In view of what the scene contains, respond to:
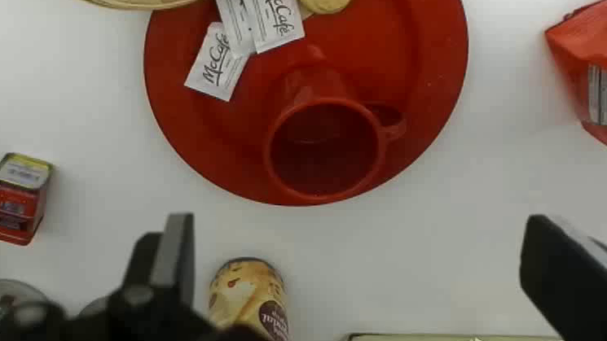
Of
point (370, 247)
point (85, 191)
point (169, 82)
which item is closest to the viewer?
point (169, 82)

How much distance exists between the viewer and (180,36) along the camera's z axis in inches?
18.45

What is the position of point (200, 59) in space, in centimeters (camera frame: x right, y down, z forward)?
(-8.3, -8.9, 47.6)

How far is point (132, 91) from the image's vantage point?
19.63 inches

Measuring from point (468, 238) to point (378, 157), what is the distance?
0.199 metres

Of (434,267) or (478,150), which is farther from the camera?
(434,267)

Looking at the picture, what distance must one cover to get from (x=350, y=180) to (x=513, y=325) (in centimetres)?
31.7

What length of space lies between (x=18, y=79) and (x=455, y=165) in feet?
1.284

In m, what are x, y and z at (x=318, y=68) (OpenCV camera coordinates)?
(0.012, -0.082, 0.487)

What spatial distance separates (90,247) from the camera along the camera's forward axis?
0.578 metres

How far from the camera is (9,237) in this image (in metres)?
0.505

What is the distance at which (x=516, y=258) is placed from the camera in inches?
24.51

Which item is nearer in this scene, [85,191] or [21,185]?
[21,185]

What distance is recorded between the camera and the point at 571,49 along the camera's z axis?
45.7cm

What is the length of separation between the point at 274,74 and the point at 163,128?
10.4 centimetres

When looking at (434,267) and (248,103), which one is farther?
(434,267)

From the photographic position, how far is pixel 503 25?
0.493m

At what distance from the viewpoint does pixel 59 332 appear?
10.0cm

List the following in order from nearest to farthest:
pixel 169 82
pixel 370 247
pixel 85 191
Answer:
pixel 169 82
pixel 85 191
pixel 370 247

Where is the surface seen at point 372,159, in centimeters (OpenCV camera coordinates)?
(5.2, -0.8, 46.2)

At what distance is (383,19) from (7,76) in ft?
1.030

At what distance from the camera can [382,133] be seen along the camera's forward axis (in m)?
0.445

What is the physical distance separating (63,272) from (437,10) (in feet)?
1.418
